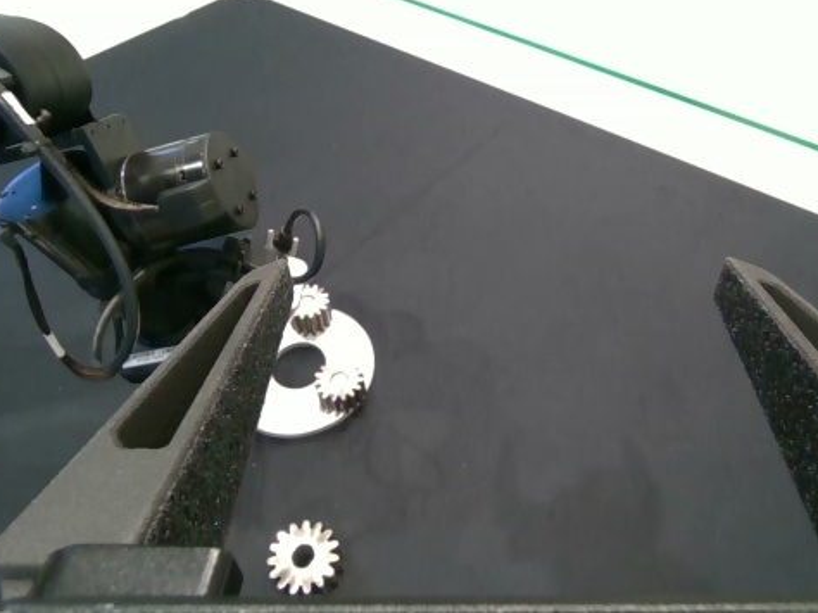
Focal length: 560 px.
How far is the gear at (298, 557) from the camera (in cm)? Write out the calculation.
Real span ≈ 5.0 cm
Edge pixels: (268, 561), (336, 553)
Span in the image = √((336 - 268)² + (561 - 553)²) = 68 px
Depth = focal length × real span / span in the image = 560 × 5.0 / 68 = 41.2 cm
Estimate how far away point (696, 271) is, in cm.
61.4
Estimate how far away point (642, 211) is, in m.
0.671
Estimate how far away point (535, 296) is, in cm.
58.8
